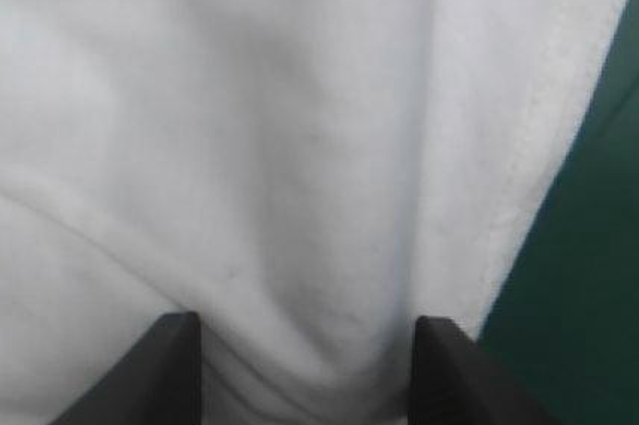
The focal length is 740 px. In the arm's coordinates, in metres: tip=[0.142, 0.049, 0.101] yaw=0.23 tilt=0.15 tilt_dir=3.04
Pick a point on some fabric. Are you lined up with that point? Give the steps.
Fabric: pixel (35, 142)
Spot straight below the gripper: (308, 356)
Error right in the image ~ -0.052 m
Error up in the image ~ 0.033 m
Image right, in the arm's axes = (cos(yaw), sin(yaw)) = (cos(0.23), sin(0.23)) = (0.974, 0.228)
Image up, in the arm's axes = (-sin(yaw), cos(yaw)) = (-0.228, 0.974)
Move = error right * image right + error up * image up = -0.052 * (0.974, 0.228) + 0.033 * (-0.228, 0.974) = (-0.058, 0.020) m
Target = tip + move = (0.142, 0.049) + (-0.058, 0.020) = (0.084, 0.069) m
Distance to move = sqrt((-0.058)**2 + 0.020**2) = 0.061 m
Lined up (within 0.02 m)? 0.061 >= 0.02, so no
